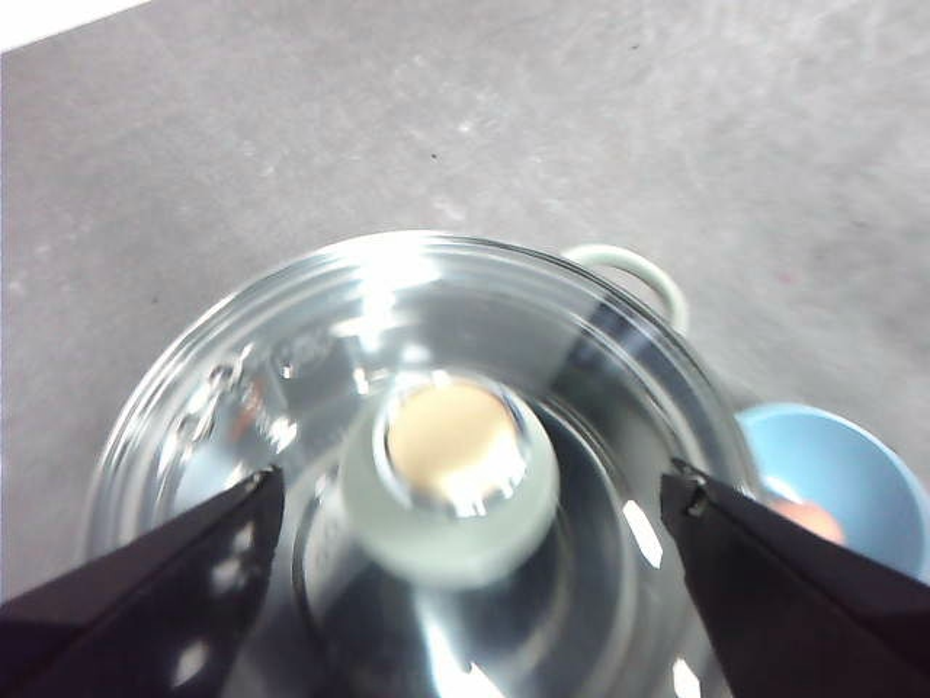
- The knob near [451, 476]: how far in front of the fingers, along the direction the hand points? Give it in centimetres.
- 4.9 cm
